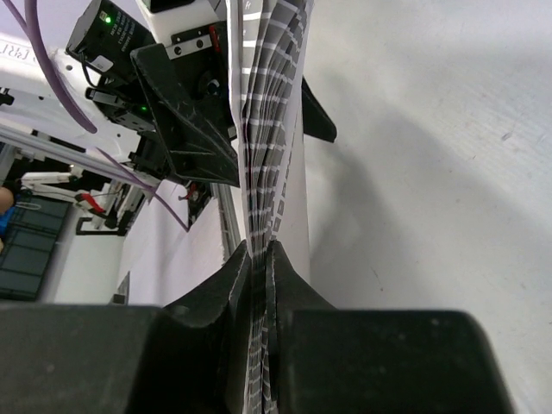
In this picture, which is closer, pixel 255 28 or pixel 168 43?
pixel 255 28

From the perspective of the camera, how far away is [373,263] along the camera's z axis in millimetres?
267

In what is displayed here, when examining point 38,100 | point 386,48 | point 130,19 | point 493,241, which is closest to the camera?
point 493,241

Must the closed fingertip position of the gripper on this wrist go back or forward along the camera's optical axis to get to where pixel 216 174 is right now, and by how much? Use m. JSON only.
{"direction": "forward", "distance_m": 0.113}

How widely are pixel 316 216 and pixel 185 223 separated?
1.373ft

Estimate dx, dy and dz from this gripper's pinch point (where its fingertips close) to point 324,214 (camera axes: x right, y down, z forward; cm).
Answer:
(5.4, -1.4, 18.5)

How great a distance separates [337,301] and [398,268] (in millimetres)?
64

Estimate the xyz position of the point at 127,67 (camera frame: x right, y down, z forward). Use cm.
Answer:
(-13.4, -12.9, 30.0)

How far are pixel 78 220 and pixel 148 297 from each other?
1.656 m

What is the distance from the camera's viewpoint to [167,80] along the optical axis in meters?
0.236

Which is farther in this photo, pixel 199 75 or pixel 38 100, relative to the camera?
pixel 38 100

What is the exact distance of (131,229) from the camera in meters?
1.161

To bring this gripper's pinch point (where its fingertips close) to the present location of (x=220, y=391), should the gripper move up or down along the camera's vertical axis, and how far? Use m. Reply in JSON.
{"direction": "down", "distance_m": 0.017}

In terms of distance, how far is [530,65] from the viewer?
0.212m

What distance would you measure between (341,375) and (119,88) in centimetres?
38.2

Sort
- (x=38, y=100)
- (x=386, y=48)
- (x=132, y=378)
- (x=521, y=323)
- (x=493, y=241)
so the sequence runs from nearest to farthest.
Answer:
1. (x=132, y=378)
2. (x=521, y=323)
3. (x=493, y=241)
4. (x=386, y=48)
5. (x=38, y=100)

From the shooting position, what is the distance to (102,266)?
2490mm

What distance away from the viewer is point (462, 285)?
0.674ft

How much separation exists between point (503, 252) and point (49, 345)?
222mm

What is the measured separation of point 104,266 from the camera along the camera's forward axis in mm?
2495

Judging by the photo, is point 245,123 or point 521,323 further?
point 521,323

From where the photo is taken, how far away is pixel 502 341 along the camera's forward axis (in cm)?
18.0

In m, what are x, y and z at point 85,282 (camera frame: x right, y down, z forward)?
(-1.370, 0.506, 2.409)

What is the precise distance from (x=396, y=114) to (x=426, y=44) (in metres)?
0.065

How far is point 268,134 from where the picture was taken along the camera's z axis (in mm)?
132

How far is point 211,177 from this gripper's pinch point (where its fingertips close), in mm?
131

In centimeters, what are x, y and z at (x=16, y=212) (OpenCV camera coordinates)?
(-188.6, 0.4, 242.7)
